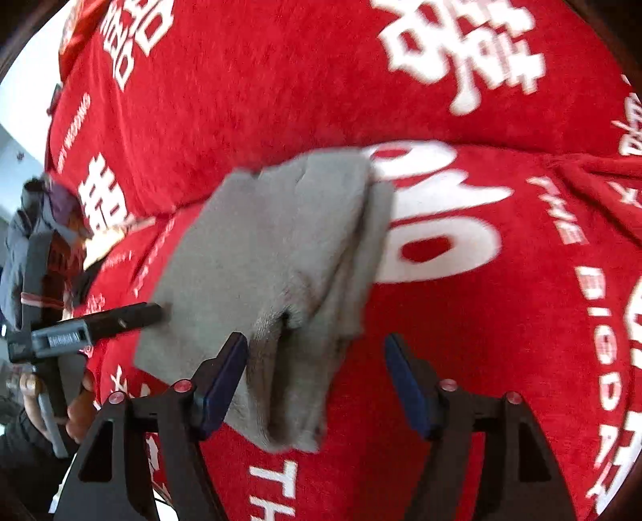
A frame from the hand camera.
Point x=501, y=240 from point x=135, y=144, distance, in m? about 0.541 metres
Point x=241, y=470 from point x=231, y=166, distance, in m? about 0.361 metres
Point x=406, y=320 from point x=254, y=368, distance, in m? about 0.100 metres
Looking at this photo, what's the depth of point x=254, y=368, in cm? about 12.3 centimetres
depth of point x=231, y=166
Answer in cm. about 32.0 centimetres
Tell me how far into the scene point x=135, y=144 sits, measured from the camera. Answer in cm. about 31.5 centimetres
